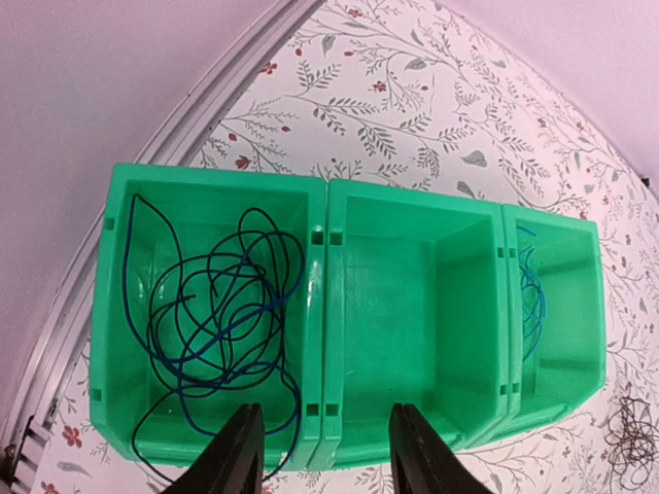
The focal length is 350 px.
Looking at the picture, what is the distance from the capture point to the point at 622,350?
1.068 feet

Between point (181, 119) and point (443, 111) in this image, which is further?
point (443, 111)

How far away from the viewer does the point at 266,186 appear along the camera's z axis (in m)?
0.18

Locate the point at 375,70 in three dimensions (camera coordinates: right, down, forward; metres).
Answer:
(0.049, -0.170, 0.318)

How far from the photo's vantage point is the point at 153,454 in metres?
0.17

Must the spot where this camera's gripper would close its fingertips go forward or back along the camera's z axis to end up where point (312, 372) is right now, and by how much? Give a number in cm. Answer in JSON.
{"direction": "forward", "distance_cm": 7.4}

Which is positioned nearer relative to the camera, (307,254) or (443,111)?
(307,254)

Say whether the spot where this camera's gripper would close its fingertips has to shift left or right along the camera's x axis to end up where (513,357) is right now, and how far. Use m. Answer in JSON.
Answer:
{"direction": "right", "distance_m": 0.119}

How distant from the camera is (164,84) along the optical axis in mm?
263

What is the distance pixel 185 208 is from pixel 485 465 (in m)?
0.33

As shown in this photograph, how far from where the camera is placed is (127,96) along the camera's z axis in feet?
0.73

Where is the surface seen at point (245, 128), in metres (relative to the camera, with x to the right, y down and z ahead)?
(-0.066, -0.094, 0.274)

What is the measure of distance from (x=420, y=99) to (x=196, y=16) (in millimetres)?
224

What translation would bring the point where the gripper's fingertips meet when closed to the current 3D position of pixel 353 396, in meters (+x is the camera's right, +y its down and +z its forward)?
(0.020, 0.063, 0.150)

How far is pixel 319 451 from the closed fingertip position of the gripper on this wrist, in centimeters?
9.9

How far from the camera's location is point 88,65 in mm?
164

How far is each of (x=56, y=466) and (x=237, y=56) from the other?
0.41 meters

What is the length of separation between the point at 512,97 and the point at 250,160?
319 millimetres

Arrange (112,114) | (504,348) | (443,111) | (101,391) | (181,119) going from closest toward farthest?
(101,391) → (504,348) → (112,114) → (181,119) → (443,111)

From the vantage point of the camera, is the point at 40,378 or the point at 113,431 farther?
the point at 40,378

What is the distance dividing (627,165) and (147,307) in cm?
65.5

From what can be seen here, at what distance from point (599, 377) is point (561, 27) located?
42.1 cm

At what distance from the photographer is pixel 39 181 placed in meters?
0.17

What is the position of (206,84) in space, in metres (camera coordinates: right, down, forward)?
(-0.115, -0.151, 0.302)

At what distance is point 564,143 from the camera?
0.37 metres

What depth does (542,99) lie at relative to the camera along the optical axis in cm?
37.6

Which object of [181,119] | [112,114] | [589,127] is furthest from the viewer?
[589,127]
